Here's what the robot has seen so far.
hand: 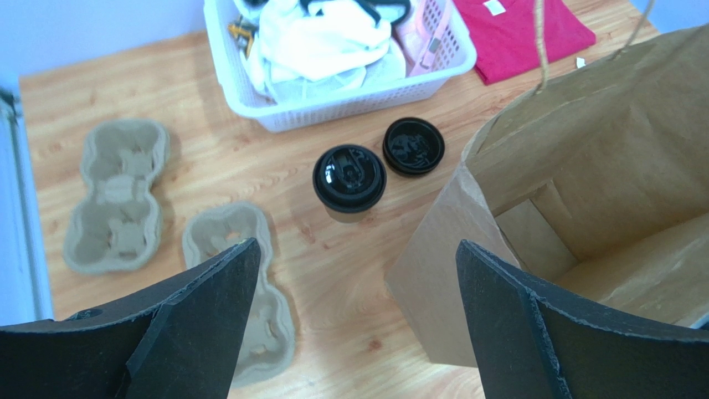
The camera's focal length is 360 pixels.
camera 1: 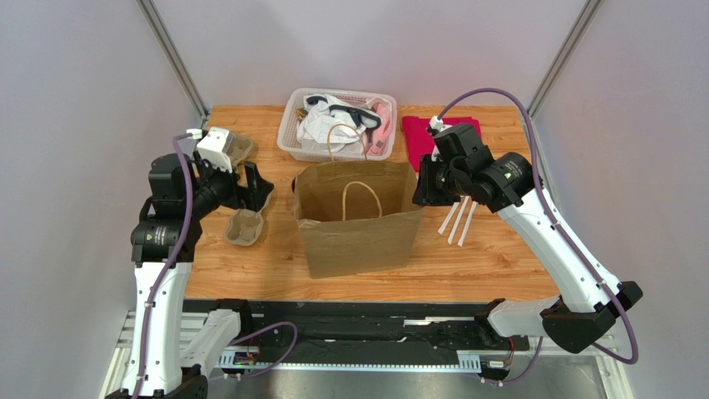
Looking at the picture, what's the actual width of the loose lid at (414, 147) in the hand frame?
0.092m
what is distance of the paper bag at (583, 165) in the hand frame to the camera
0.419m
